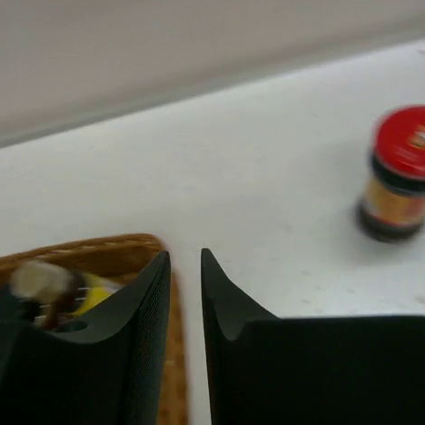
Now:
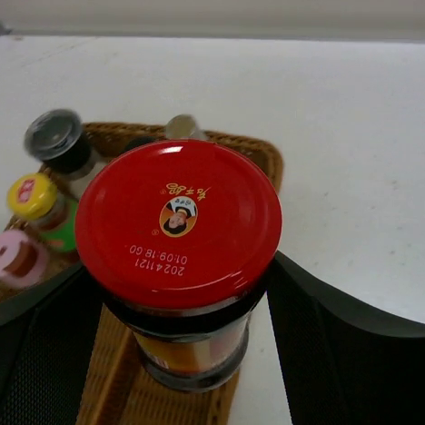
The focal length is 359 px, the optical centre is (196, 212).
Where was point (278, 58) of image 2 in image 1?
[144, 130]
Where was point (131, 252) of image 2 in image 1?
moved
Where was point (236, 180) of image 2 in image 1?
moved
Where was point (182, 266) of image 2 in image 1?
out of view
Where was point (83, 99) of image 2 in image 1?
out of view
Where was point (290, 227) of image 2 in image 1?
hidden
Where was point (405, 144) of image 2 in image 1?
[284, 183]
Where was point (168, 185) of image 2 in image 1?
moved
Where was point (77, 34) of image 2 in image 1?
out of view
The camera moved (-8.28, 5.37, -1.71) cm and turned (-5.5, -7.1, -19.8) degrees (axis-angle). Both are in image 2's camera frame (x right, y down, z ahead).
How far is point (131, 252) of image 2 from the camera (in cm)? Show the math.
Same point in image 1: it moved, so can't triangulate
Depth ≈ 10.2 cm
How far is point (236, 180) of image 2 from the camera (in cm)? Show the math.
Same point in image 1: it moved, so can't triangulate
Depth ≈ 11.9 cm
